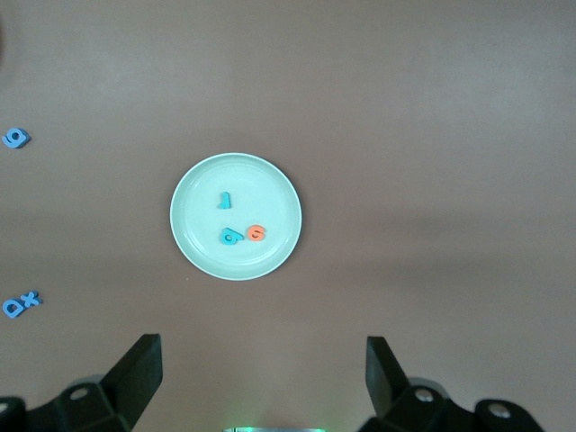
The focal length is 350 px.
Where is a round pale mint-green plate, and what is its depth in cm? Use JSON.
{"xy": [263, 195], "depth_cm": 54.0}
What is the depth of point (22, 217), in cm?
55.0
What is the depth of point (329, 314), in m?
0.594
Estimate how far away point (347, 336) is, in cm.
60.4
